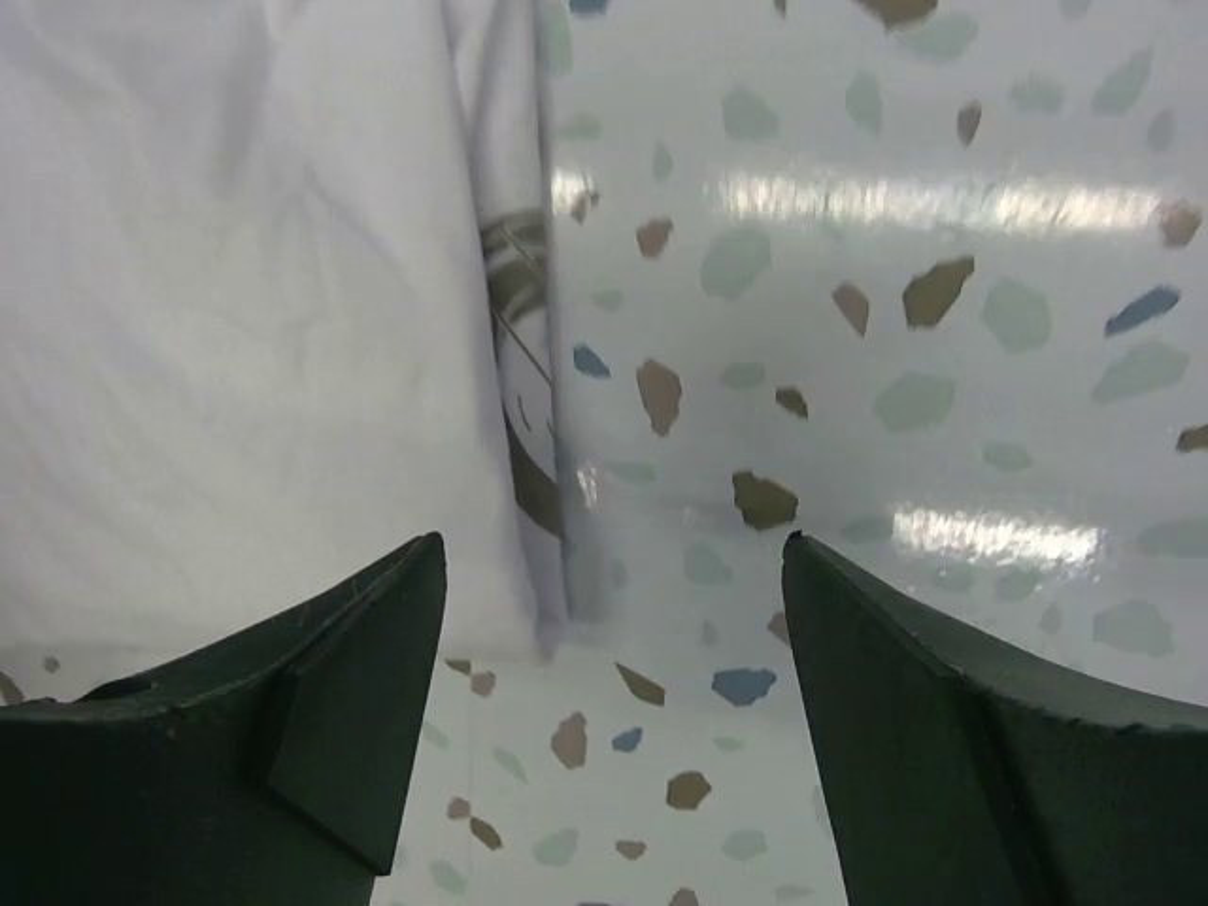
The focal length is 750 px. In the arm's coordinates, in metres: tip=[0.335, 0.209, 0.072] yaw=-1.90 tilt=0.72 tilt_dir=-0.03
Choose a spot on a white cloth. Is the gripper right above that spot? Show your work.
White cloth: at (250, 187)
Going straight down, the gripper lands at: (670, 487)
Offset right in the image ≈ -0.111 m
Offset up in the image ≈ 0.081 m
Image right, in the arm's axes = (cos(yaw), sin(yaw)) = (cos(-1.90), sin(-1.90)) = (-0.323, -0.946)
Image up, in the arm's axes = (-sin(yaw), cos(yaw)) = (0.946, -0.323)
Move = offset right · image right + offset up · image up = -0.111 · (-0.323, -0.946) + 0.081 · (0.946, -0.323) = (0.112, 0.079) m
Goal = tip + move = (0.335, 0.209) + (0.112, 0.079) = (0.447, 0.288) m
Length of the move = √(0.112² + 0.079²) = 0.137 m
Lined up (within 0.02 m)? 0.137 ≥ 0.02, so no
